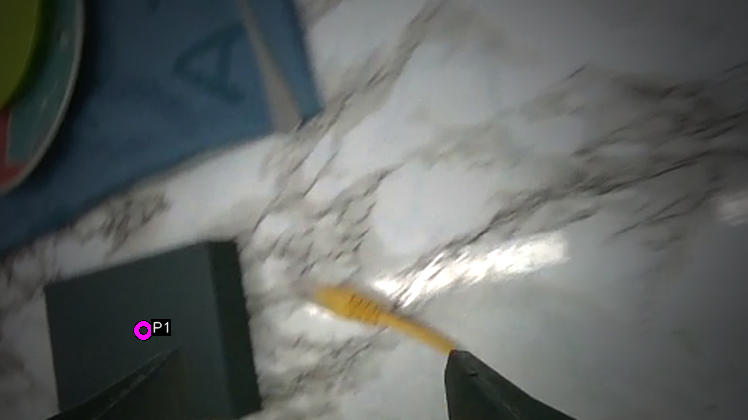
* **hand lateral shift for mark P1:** left: 10.8 cm
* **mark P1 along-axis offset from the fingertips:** 12.8 cm
